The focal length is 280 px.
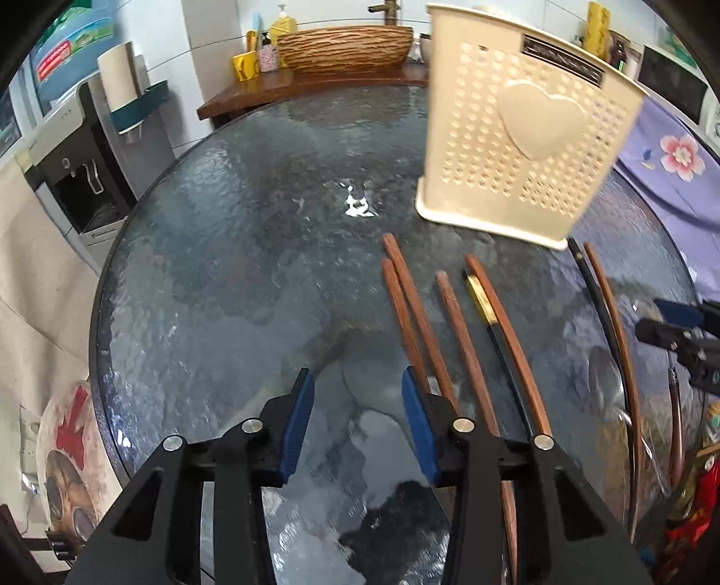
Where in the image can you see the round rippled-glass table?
[216,279]

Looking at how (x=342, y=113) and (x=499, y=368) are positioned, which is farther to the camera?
(x=342, y=113)

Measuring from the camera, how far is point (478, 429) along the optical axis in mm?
72

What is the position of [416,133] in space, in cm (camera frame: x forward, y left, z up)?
(29.1, -7.0, 20.9)

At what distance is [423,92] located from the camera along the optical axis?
1.377ft

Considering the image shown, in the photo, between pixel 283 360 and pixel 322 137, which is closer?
pixel 283 360

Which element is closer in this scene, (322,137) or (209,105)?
(322,137)

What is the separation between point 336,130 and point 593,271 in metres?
0.326

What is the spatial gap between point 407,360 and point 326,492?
0.080 meters

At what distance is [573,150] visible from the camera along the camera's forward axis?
112 millimetres

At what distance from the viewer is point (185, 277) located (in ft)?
0.588

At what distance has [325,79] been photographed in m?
0.494

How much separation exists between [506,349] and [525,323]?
0.096 feet

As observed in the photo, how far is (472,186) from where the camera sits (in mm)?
164

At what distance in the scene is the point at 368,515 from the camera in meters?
0.100

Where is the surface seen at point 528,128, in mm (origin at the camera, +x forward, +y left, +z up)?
(113, -98, 100)

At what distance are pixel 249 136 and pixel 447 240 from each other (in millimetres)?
314

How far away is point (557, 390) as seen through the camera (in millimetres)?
125
